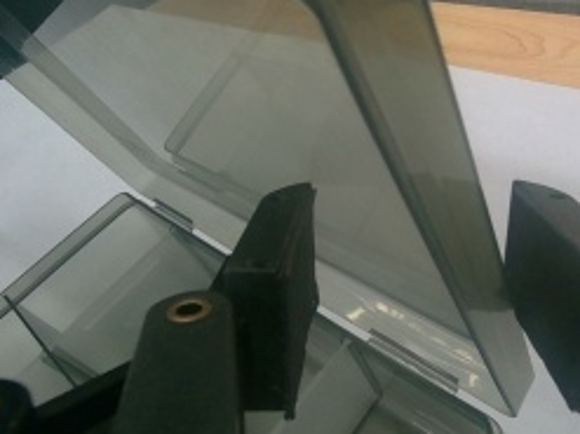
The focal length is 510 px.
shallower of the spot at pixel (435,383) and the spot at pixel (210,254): The spot at pixel (435,383)
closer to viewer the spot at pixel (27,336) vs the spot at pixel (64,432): The spot at pixel (64,432)
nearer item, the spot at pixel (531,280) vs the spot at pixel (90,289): The spot at pixel (531,280)
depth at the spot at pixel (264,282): 76 mm
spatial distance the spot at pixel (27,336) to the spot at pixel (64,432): 200 mm
